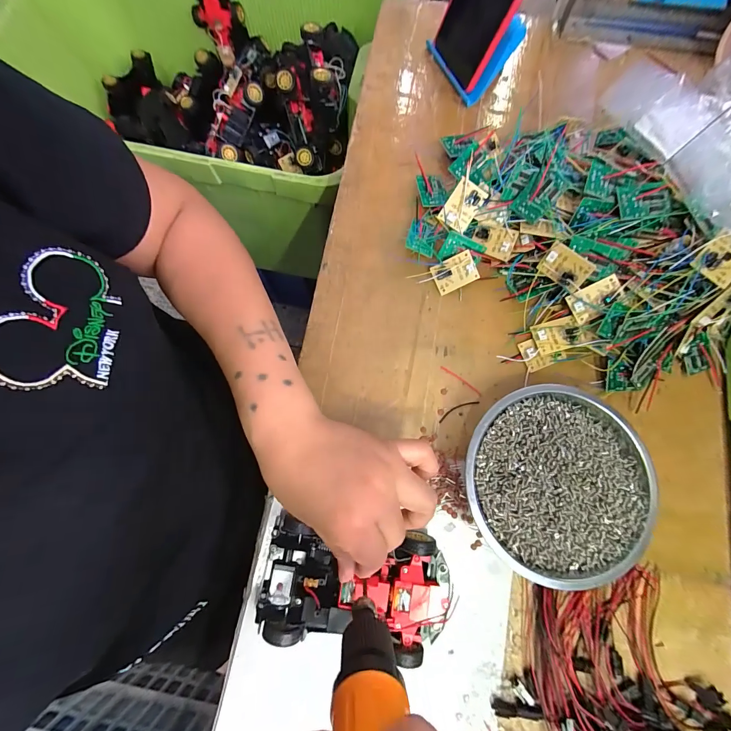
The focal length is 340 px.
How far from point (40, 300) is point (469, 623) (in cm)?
35.7

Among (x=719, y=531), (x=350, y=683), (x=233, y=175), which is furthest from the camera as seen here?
(x=233, y=175)

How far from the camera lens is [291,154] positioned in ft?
1.73

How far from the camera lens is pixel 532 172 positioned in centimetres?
31.2

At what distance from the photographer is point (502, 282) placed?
1.111 feet

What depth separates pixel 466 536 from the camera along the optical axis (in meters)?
0.29

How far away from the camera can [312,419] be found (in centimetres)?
23.7

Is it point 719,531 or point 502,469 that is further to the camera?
point 719,531

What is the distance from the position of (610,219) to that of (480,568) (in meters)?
0.31

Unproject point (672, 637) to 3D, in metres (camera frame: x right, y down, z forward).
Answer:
(0.250, 0.222, 0.281)

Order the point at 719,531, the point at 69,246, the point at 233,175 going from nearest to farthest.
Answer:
1. the point at 69,246
2. the point at 719,531
3. the point at 233,175

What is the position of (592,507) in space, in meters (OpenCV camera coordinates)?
(0.169, 0.106, 0.256)

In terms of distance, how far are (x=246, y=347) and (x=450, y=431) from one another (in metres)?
0.19

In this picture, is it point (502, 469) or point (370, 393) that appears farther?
point (370, 393)

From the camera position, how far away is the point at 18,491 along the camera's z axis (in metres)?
0.15

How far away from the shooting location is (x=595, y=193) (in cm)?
29.2

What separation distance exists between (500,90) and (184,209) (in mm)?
397

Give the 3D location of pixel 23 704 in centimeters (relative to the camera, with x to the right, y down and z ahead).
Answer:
(-16.2, 16.1, 16.3)

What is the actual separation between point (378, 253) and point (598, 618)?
37.1 cm

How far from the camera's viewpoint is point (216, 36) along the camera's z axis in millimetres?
628

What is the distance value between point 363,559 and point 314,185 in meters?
0.43

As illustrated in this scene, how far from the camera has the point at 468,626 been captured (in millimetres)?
278
